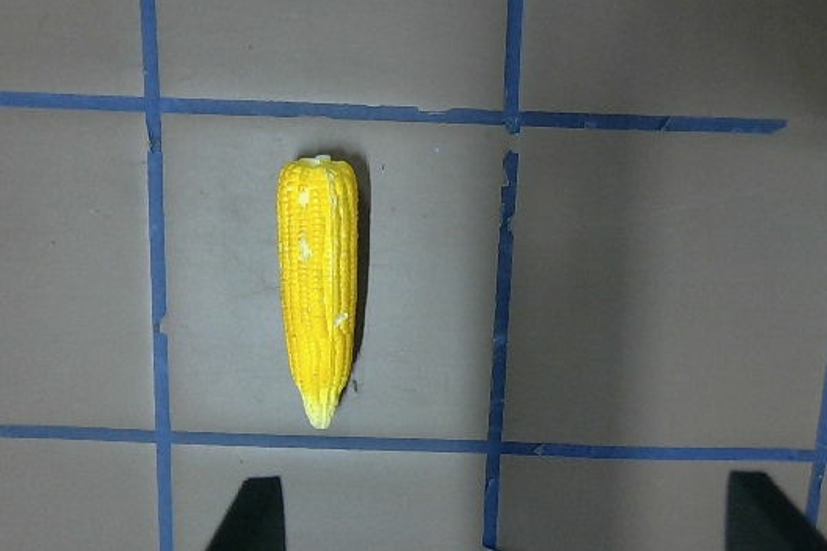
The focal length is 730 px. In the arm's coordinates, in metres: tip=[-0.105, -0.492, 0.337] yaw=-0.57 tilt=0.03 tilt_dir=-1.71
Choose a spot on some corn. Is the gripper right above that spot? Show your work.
Corn: at (318, 190)
Going straight down, the gripper lands at: (457, 244)
Gap right in the picture ≈ -0.086 m
Gap up in the picture ≈ 0.043 m
Picture right, in the arm's axes = (cos(yaw), sin(yaw)) = (cos(-0.57), sin(-0.57)) = (0.842, -0.540)
Picture up, in the arm's axes = (-sin(yaw), cos(yaw)) = (0.540, 0.842)
Move = gap right × picture right + gap up × picture up = -0.086 × (0.842, -0.540) + 0.043 × (0.540, 0.842) = (-0.049, 0.083) m
New position = tip + move = (-0.105, -0.492) + (-0.049, 0.083) = (-0.154, -0.409) m
Distance to move = √((-0.049)² + 0.083²) = 0.096 m
Lined up (within 0.02 m)? 0.096 ≥ 0.02, so no
